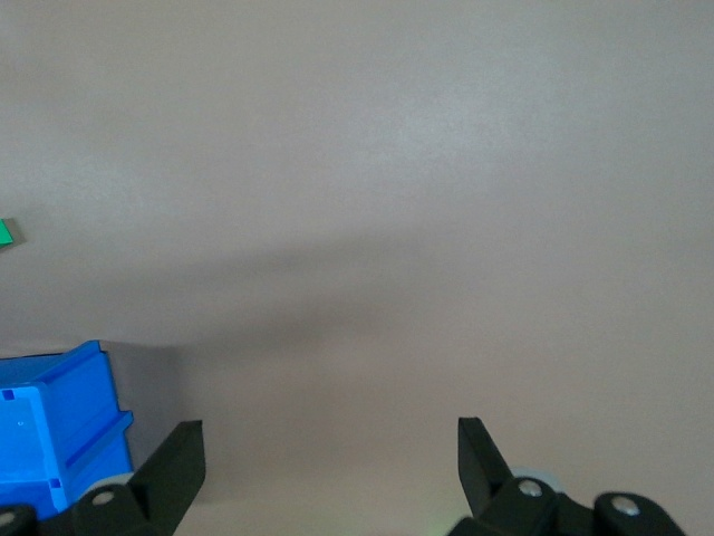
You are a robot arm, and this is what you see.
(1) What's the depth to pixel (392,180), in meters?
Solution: 0.564
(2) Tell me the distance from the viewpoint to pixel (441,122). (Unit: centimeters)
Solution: 54.5
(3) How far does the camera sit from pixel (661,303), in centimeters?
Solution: 57.8
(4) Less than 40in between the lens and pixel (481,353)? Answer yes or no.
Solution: yes
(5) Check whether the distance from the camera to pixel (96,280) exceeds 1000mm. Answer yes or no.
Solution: no
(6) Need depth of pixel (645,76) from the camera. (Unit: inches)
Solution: 20.5
